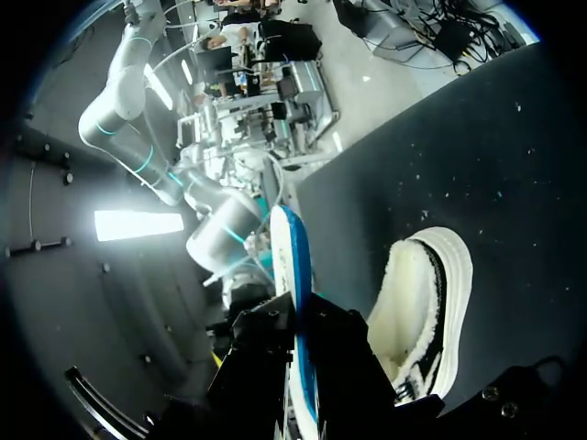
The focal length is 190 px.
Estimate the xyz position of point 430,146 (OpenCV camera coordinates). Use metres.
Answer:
(0.118, -0.071, 0.134)

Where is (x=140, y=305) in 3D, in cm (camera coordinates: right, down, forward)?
(-230.6, 117.6, 193.5)

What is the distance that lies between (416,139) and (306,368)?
20.3 centimetres

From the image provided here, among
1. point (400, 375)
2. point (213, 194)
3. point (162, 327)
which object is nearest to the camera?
point (400, 375)

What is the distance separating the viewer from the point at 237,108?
1.78 meters

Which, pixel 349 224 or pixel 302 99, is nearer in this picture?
pixel 349 224

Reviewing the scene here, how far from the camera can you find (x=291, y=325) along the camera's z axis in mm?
83

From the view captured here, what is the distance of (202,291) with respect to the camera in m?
4.05

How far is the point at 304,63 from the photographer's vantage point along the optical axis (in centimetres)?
142.2

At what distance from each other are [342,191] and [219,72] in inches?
81.46

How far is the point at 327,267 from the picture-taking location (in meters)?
0.55

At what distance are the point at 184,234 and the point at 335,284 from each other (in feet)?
13.88

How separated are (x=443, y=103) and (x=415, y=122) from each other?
41 millimetres

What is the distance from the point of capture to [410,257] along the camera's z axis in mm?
135

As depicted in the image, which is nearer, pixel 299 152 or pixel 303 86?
pixel 303 86

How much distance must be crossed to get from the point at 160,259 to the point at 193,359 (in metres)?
2.01

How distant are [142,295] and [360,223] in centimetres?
317.6

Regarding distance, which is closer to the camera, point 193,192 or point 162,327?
point 193,192

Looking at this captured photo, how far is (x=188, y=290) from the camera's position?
11.417ft

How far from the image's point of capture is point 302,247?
99 millimetres

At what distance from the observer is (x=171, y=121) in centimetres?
320.5

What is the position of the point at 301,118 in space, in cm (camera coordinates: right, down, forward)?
(2.6, -121.5, 198.3)

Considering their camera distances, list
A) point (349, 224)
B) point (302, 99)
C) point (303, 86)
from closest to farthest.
point (349, 224) < point (303, 86) < point (302, 99)
